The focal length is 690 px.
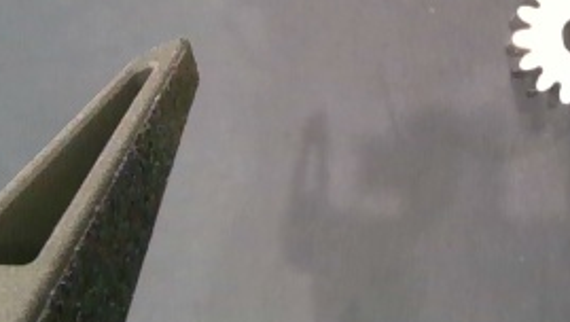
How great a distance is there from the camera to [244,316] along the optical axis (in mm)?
302

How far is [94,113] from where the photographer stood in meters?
0.11

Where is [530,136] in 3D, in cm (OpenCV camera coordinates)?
(10.0, -1.0, 26.9)

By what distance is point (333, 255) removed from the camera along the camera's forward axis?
291 millimetres

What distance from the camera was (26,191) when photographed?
0.306ft

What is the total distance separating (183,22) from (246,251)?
99 millimetres

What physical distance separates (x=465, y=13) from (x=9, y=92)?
19.6 centimetres

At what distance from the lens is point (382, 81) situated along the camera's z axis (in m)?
0.28

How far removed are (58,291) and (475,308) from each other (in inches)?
9.00

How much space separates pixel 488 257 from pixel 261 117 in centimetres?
11.0

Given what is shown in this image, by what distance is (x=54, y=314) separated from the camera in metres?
0.08

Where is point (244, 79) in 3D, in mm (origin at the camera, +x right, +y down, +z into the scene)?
(-15, -35, 293)

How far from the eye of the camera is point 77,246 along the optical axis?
3.36 inches

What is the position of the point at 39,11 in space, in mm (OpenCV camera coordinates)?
(-102, -65, 309)

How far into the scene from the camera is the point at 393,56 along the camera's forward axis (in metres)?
0.28

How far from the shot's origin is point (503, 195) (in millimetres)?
273
